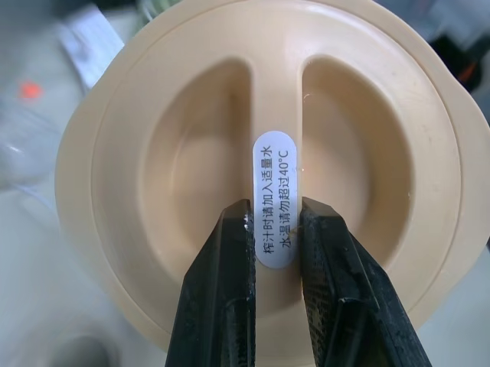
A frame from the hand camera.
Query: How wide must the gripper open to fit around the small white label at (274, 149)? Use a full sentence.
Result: A grasp on the small white label at (274, 149) requires a jaw opening of about 1.3cm.
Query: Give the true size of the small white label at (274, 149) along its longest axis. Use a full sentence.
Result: The length of the small white label at (274, 149) is about 4.2cm.
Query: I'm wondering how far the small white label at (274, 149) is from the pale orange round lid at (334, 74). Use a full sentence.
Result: Measured point to point, the pale orange round lid at (334, 74) and the small white label at (274, 149) are 3.6cm apart.
